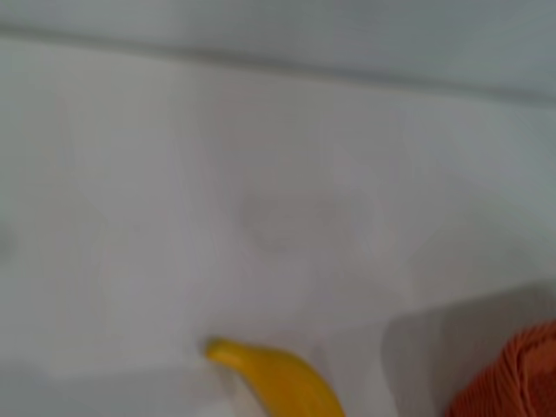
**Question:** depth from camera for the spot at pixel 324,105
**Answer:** Approximately 504 mm.

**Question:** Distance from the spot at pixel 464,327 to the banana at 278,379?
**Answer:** Roughly 205 mm.

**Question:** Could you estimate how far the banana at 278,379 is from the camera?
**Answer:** Depth: 332 mm.

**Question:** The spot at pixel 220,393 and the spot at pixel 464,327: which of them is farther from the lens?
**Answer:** The spot at pixel 464,327 is farther.

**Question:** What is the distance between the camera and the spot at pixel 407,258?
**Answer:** The spot at pixel 407,258 sits about 463 mm away.

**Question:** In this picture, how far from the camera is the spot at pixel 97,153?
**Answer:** Its depth is about 383 mm.

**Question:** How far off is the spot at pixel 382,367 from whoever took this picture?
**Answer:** About 404 mm from the camera.

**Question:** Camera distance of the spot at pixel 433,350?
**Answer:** I'd estimate 433 mm.

